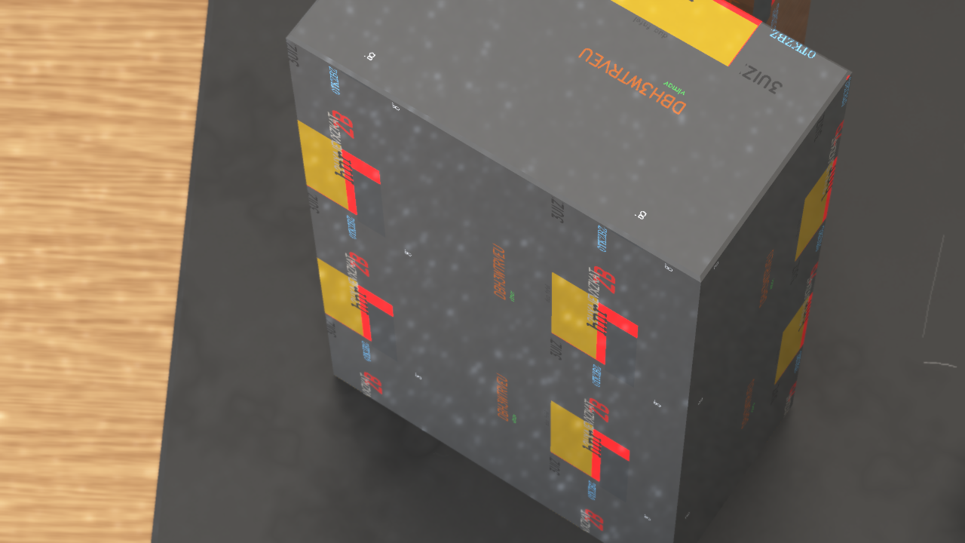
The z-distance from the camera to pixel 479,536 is 79 centimeters.
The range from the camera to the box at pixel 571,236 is 65 centimeters.
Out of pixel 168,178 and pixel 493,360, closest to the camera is pixel 493,360.
